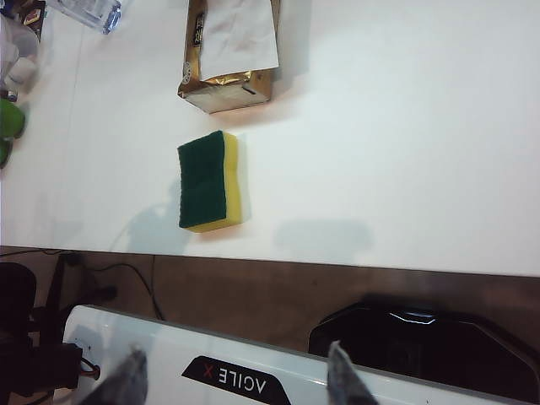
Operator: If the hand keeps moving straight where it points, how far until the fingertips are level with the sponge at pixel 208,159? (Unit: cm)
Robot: About 32.8 centimetres along the axis.
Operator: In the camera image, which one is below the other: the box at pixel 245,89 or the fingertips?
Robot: The fingertips appear below the box at pixel 245,89 in the camera image.
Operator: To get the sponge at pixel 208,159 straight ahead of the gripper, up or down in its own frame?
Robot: Move down.
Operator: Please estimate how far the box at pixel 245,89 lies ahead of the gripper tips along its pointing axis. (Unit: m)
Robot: Roughly 0.346 metres ahead of the tips.
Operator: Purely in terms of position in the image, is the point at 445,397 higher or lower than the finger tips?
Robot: In the image, the point at 445,397 appears lower than the finger tips.
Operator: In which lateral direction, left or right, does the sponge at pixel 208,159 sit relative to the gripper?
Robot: From what I can see, left.
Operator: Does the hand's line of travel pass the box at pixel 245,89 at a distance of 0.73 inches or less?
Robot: no
